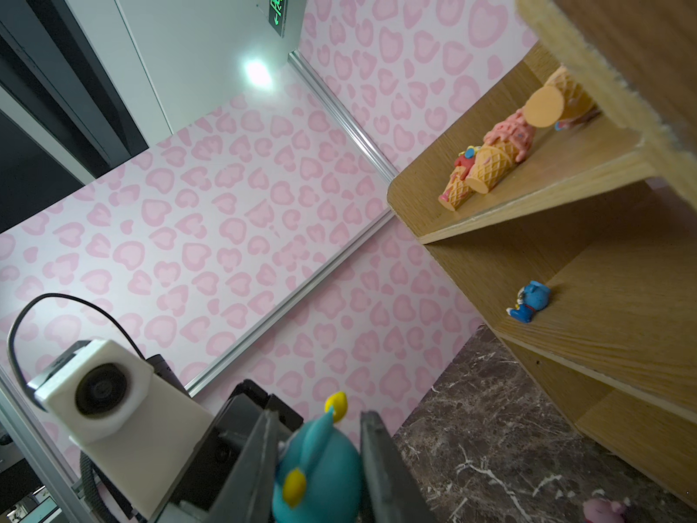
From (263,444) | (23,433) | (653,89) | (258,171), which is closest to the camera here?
(263,444)

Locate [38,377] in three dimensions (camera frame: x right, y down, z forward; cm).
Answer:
(-13.3, 4.7, 11.1)

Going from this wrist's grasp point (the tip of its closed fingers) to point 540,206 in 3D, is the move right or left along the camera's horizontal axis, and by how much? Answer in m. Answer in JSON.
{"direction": "right", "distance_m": 0.111}

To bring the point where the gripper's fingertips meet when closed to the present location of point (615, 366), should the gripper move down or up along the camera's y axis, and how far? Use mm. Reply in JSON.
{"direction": "down", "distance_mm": 24}

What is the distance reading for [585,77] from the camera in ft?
0.357

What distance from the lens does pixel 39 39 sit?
1614 mm

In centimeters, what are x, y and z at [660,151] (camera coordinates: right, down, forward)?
(10.0, -3.3, 10.6)

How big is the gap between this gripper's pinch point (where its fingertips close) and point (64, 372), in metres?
0.111

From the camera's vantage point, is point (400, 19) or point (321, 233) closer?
point (400, 19)

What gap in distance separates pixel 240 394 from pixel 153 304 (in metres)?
0.644

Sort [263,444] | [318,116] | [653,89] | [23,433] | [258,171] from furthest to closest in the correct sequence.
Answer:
[318,116], [258,171], [23,433], [653,89], [263,444]

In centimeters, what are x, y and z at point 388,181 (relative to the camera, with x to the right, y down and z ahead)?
(11.6, -22.6, 91.2)

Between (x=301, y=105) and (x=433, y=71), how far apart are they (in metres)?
0.411

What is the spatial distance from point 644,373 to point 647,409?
0.693ft

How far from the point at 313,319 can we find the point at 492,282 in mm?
471

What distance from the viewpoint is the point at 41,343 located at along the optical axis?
1.887 ft

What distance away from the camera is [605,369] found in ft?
0.820

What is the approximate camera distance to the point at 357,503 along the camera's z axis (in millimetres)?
80

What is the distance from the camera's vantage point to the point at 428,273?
89.8cm

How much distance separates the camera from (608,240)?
39.4 cm

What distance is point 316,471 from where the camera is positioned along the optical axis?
0.078 meters

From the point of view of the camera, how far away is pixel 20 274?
0.590 m

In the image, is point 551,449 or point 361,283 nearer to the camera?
point 551,449

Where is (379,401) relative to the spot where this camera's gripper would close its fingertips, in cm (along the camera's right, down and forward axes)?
(8.6, 28.8, 67.5)

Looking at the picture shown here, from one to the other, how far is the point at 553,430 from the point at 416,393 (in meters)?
0.383

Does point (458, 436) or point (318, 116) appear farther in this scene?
point (318, 116)

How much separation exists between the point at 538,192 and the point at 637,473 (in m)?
0.369
